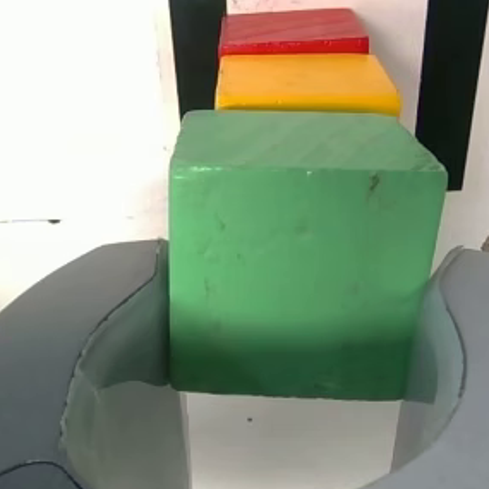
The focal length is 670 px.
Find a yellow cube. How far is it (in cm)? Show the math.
Position in the image: (306, 83)
Opposite edges: (220, 78), (393, 85)
Apparent size = sqrt((393 - 220)**2 + (85 - 78)**2) = 173 px
Real size ~ 3.8 cm
Depth = focal length * real size / apparent size = 670 * 3.8 / 173 = 14.7 cm
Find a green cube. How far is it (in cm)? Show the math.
Position in the image: (302, 249)
Opposite edges: (168, 249), (432, 260)
Apparent size = sqrt((432 - 168)**2 + (260 - 249)**2) = 264 px
Real size ~ 3.9 cm
Depth = focal length * real size / apparent size = 670 * 3.9 / 264 = 9.9 cm
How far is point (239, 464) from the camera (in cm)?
32.2
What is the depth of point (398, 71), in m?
0.215
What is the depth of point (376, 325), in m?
0.102
